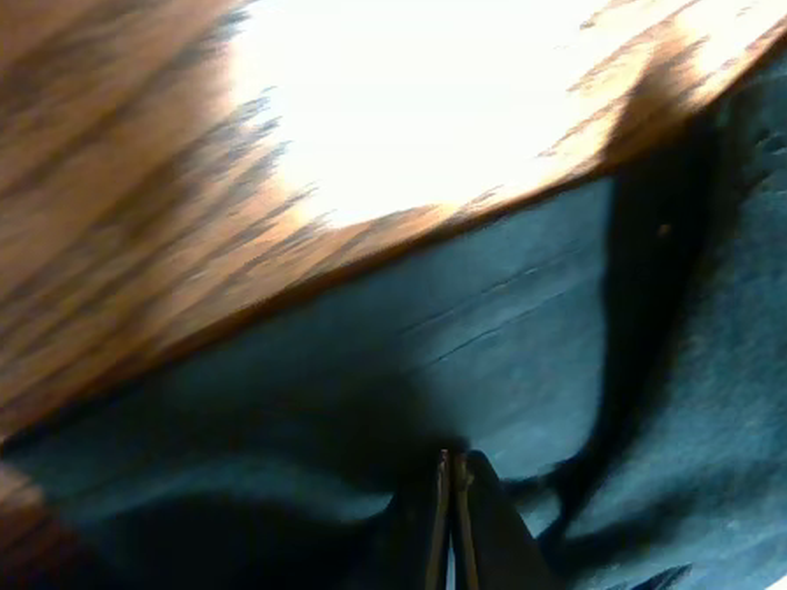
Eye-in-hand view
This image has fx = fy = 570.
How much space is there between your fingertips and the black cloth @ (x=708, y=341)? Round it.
roughly 5 cm
